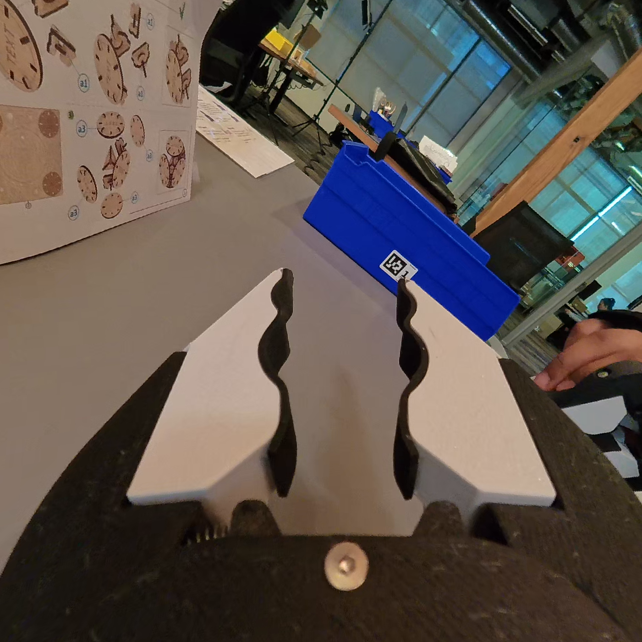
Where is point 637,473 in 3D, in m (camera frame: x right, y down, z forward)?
(0.205, 0.098, 0.223)

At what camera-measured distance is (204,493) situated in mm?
65

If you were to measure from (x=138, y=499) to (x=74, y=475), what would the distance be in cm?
1.4

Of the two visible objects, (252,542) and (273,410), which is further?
(273,410)

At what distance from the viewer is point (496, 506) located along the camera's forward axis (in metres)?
0.060

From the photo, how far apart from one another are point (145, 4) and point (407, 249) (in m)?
0.321

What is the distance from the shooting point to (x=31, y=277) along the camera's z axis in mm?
176

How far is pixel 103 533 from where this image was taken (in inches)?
2.41

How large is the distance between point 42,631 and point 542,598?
6.4 centimetres

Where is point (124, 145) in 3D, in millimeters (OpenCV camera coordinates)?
(-110, -100, 219)

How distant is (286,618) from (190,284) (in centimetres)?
21.6

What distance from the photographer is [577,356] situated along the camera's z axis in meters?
0.243

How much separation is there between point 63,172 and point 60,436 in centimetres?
12.3

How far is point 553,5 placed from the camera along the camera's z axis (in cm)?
381.5

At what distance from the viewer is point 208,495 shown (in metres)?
0.065

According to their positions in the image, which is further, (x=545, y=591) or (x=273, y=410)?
(x=273, y=410)

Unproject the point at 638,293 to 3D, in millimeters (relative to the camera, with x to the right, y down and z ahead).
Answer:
(3839, -343, 4118)

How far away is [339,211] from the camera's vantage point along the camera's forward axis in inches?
17.46

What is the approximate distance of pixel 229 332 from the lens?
0.103 meters

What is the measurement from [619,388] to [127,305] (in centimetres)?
27.8
